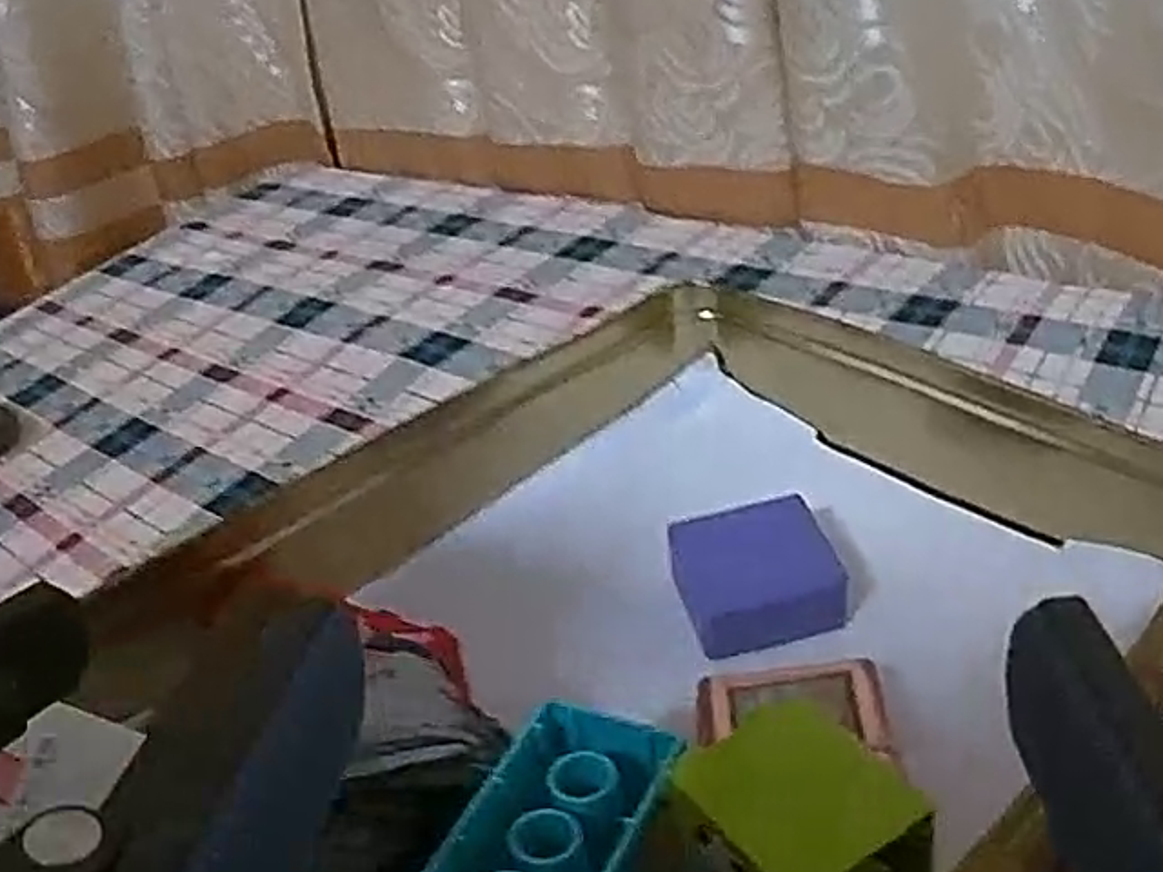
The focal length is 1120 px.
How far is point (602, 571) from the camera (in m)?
0.314
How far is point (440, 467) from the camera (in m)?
0.320
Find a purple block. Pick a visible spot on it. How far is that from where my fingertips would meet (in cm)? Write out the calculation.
Where the fingertips would meet: pixel (688, 626), depth ≈ 12.9 cm
Purple block: pixel (762, 580), depth ≈ 28.3 cm
Ahead = object depth - fingertip depth = 28.3 - 12.9 = 15.4 cm
Right of the fingertips ≈ 2.0 cm
Down from the fingertips ≈ 3.1 cm
Straight-line distance = √(ahead² + right² + down²) = √(15.4² + 2.0² + 3.1²) = 15.8 cm
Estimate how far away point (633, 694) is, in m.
0.272
